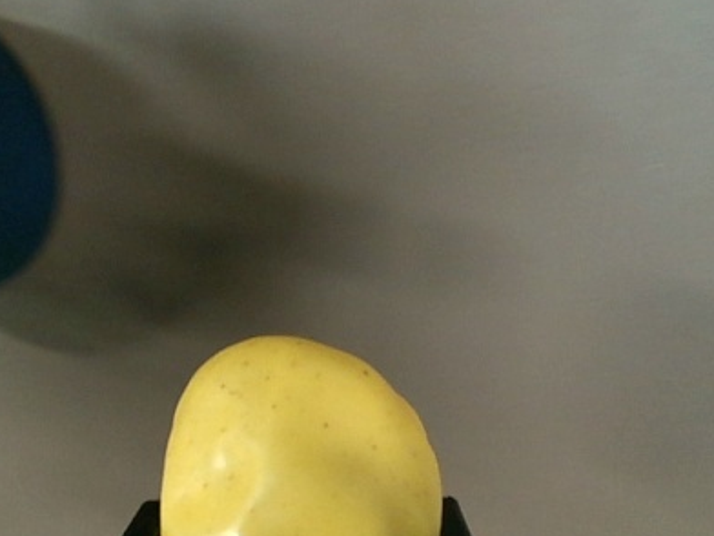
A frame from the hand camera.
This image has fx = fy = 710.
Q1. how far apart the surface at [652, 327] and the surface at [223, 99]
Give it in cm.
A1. 21.8 centimetres

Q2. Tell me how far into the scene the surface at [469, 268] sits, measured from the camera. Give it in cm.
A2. 32.3 centimetres

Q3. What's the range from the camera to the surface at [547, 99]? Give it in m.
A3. 0.291 metres

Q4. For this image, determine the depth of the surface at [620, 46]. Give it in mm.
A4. 278 millimetres

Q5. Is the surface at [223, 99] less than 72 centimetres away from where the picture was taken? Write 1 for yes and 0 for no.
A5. 1

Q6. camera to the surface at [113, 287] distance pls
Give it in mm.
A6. 371 millimetres

